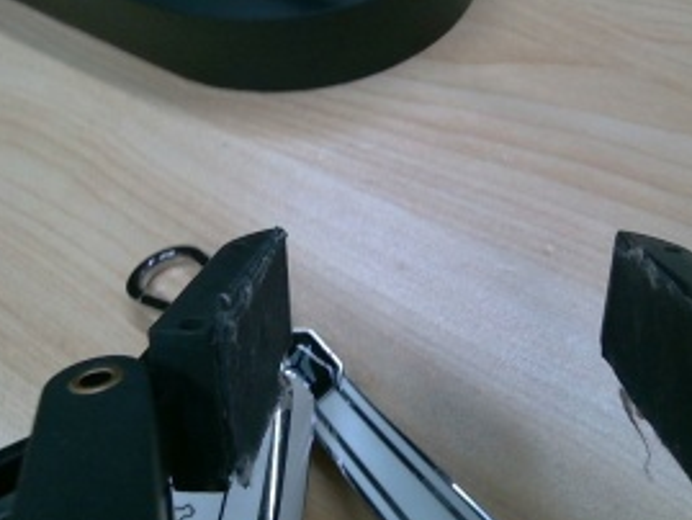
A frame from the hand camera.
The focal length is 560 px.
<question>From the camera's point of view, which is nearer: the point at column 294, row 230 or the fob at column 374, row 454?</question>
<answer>the fob at column 374, row 454</answer>
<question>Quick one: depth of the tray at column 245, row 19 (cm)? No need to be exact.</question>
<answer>17 centimetres</answer>
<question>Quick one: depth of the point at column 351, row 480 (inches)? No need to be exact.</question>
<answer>5 inches</answer>
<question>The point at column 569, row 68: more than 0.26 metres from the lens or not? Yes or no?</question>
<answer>no</answer>
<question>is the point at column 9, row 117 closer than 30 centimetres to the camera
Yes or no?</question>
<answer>yes</answer>
